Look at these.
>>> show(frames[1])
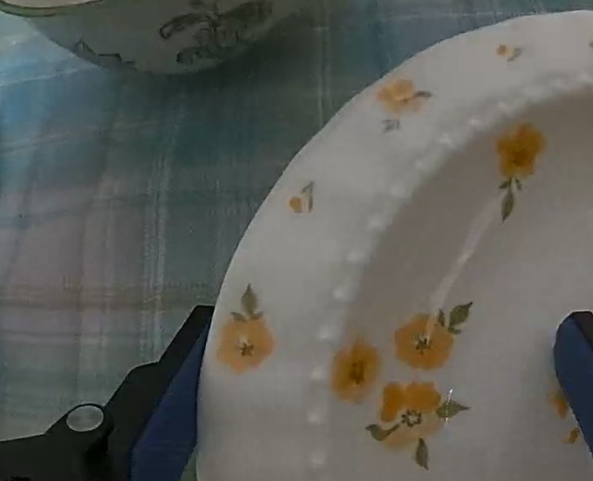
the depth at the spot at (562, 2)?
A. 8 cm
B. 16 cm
B.
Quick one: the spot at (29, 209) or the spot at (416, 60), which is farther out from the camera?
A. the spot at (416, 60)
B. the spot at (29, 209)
B.
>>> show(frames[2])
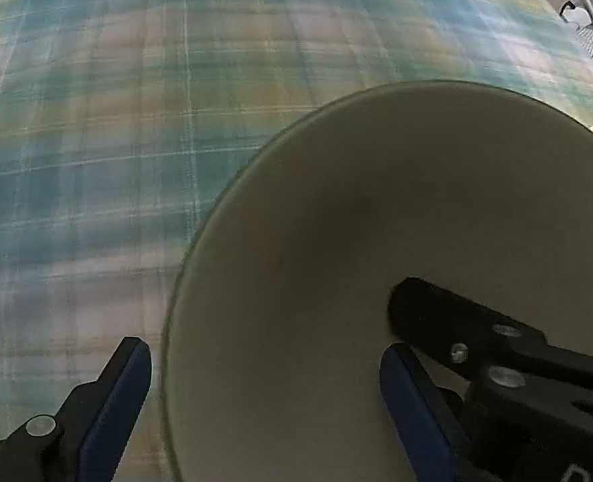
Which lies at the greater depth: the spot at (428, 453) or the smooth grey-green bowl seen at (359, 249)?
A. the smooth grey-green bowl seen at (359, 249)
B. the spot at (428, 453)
A.
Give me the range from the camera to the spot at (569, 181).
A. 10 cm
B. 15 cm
A.
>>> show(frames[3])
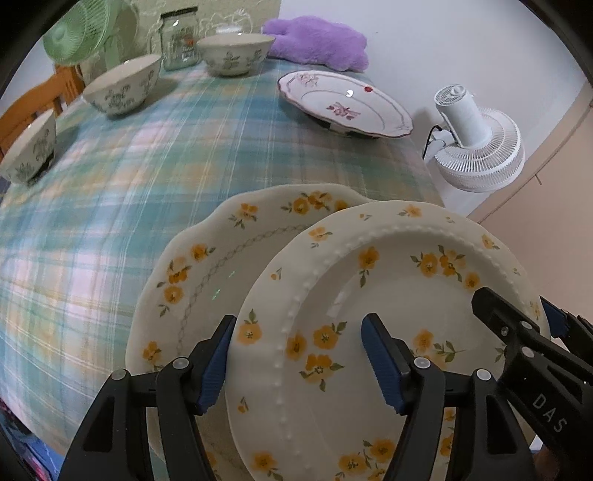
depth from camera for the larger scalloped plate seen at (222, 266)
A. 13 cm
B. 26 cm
A.
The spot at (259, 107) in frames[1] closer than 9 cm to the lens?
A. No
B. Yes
A.
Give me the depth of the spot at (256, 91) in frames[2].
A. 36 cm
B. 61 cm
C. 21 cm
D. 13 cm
C.
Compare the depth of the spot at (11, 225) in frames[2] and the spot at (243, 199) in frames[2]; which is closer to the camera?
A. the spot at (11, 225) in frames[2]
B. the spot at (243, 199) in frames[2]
B.
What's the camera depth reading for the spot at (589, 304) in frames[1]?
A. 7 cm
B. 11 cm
B.
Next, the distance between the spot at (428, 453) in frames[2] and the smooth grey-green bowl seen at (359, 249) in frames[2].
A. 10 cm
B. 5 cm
B.
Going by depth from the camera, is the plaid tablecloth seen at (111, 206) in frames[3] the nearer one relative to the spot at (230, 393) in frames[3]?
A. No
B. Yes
A.
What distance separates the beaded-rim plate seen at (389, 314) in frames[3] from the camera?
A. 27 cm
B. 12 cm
B.
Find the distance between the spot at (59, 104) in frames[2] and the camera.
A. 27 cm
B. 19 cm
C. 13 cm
B.
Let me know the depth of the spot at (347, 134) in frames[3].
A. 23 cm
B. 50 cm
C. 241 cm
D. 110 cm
A.
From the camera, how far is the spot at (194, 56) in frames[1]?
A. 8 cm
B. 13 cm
B.
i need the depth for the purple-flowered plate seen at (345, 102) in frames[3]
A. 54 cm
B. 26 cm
B.
